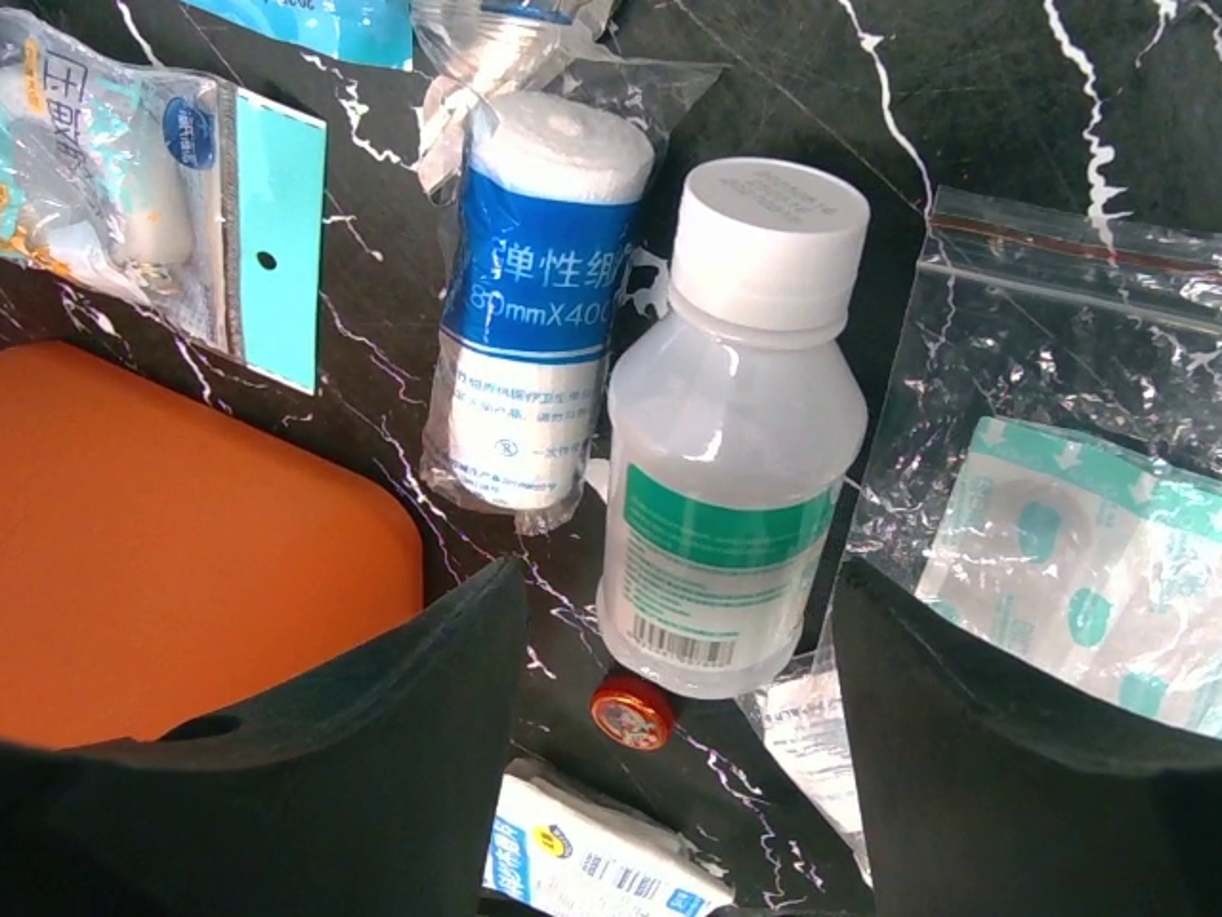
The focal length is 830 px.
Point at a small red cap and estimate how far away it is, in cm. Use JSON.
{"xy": [634, 711], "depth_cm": 24.5}
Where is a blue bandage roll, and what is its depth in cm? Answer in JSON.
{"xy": [518, 363], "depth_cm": 15.3}
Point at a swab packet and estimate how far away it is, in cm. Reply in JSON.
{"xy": [107, 172], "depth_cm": 18.5}
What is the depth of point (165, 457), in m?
0.22
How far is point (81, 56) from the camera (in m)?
0.17
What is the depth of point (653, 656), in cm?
15.7
